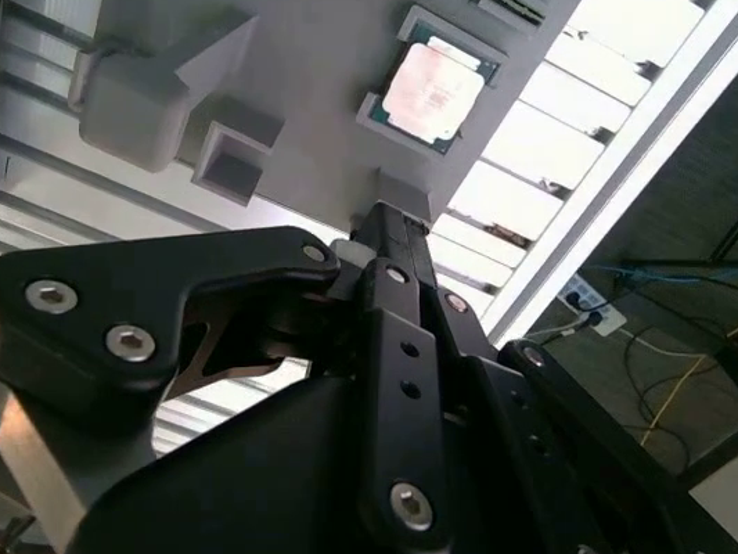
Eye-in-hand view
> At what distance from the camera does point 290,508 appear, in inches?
I'd estimate 2.5 inches.
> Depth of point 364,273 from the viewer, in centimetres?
Looks like 12.2 centimetres.
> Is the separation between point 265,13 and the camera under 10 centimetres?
no
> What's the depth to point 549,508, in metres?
Approximately 0.072 metres.
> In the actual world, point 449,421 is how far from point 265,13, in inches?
Looks like 10.0 inches.
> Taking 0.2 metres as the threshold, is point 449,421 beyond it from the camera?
no
